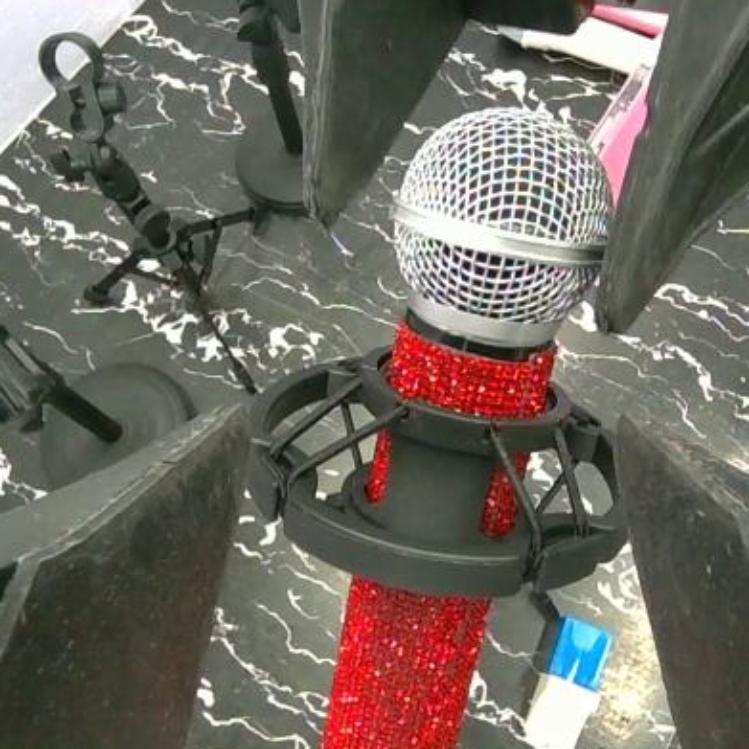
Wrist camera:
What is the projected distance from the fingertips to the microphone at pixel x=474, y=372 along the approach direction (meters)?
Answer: 0.022 m.
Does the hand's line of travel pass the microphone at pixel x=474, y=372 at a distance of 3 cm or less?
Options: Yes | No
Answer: Yes
